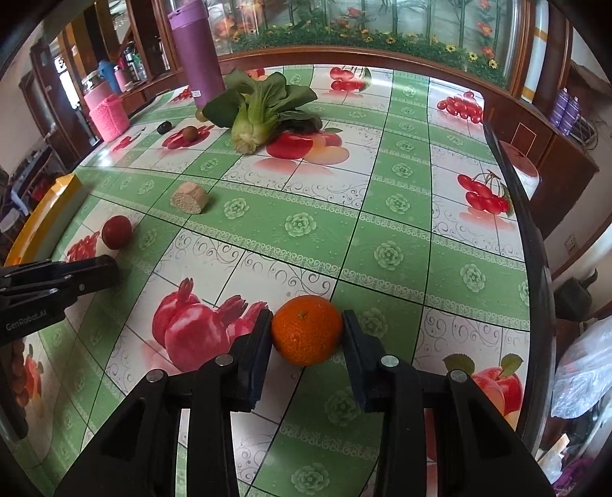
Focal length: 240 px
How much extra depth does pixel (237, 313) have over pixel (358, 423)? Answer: 4.0 centimetres
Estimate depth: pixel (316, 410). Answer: 10.6 centimetres
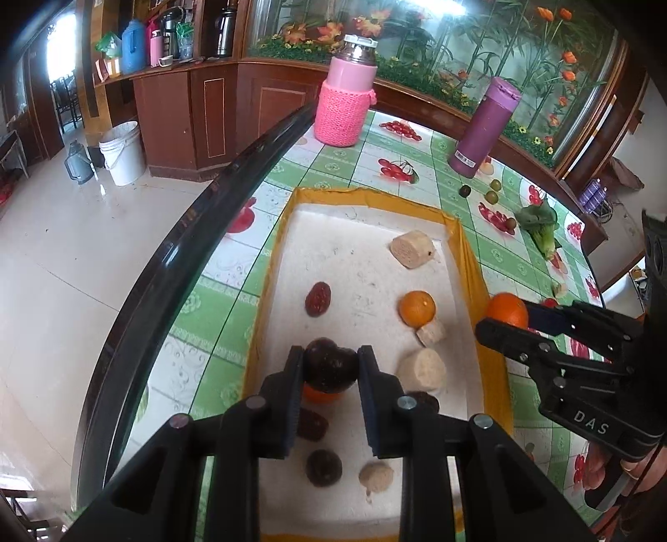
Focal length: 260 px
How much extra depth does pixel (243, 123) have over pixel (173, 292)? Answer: 92.9 centimetres
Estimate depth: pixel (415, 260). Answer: 23.9 centimetres
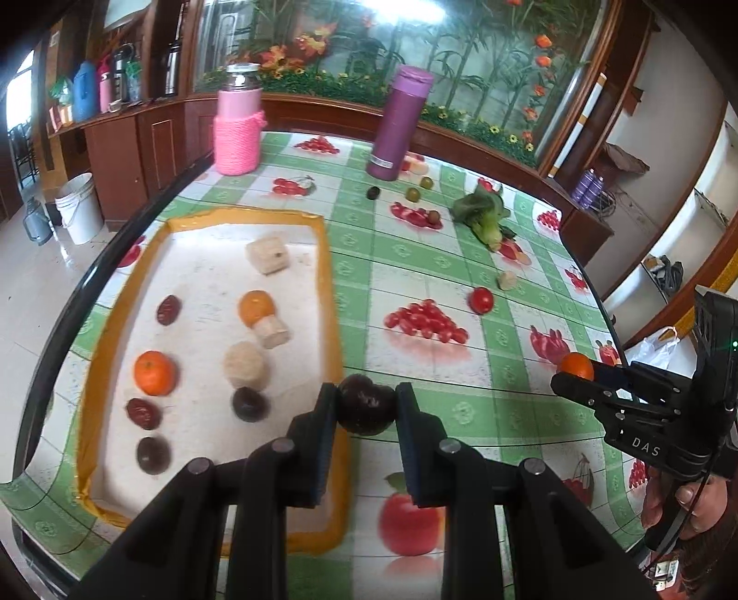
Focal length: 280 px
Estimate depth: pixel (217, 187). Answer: 35.4 centimetres
